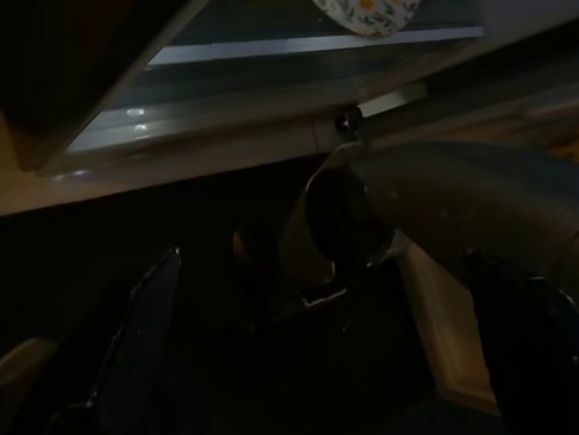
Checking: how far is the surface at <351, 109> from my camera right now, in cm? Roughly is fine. The depth is 71 centimetres.
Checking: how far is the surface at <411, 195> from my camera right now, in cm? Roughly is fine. The depth is 33 centimetres.
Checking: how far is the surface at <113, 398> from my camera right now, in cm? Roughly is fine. The depth is 7 centimetres.
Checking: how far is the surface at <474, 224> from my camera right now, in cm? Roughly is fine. The depth is 27 centimetres.
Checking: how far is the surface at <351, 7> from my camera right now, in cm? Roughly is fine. The depth is 39 centimetres.
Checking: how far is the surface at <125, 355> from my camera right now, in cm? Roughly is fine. The depth is 8 centimetres.
